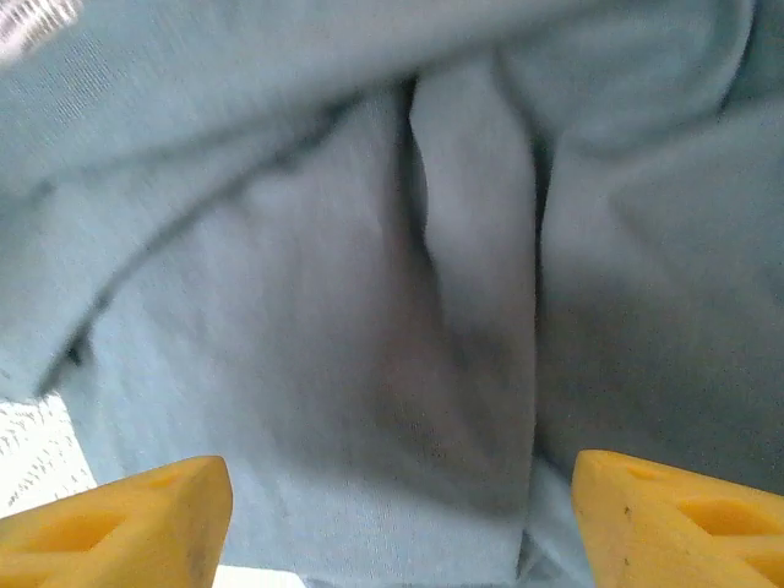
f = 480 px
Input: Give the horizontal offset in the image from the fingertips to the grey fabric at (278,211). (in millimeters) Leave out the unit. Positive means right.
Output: -33
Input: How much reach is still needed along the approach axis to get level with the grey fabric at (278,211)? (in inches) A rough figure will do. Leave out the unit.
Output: 2
